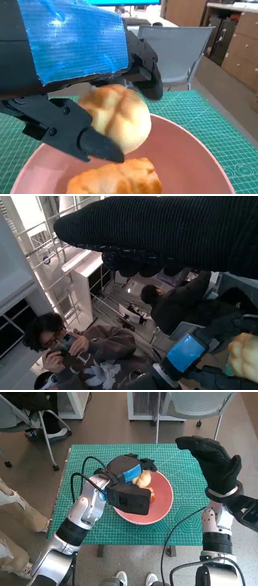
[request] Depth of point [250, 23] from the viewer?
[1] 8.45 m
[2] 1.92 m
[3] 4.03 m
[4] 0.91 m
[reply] 2
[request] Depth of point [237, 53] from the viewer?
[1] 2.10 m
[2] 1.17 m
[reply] 1
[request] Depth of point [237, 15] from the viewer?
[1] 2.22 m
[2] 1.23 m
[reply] 1
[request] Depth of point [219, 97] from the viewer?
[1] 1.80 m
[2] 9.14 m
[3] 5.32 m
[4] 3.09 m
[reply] 1
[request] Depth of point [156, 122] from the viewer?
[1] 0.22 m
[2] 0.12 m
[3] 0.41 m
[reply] 1
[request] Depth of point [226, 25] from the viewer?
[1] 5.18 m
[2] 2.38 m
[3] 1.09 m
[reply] 2
